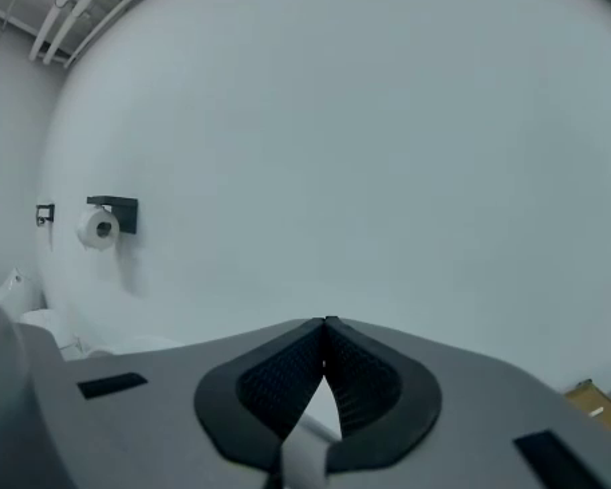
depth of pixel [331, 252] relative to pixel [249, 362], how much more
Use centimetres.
27 centimetres
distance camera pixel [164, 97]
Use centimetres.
44 centimetres
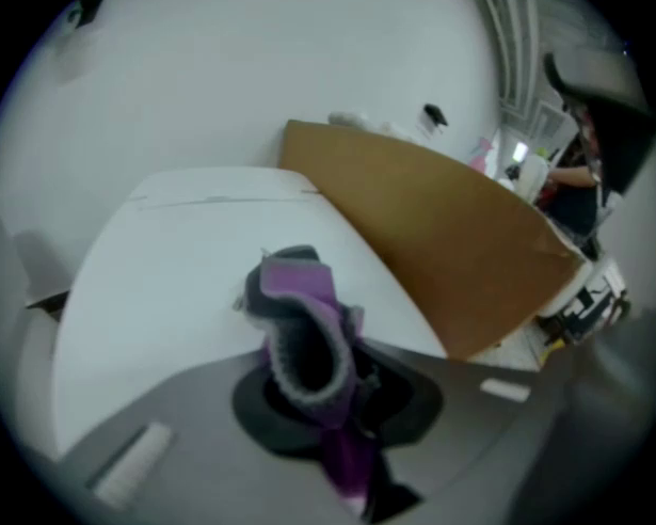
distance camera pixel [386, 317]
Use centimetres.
16 centimetres
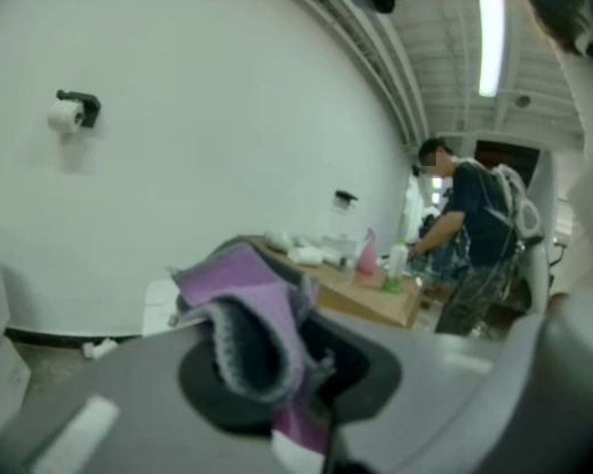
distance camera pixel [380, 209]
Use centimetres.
229 centimetres
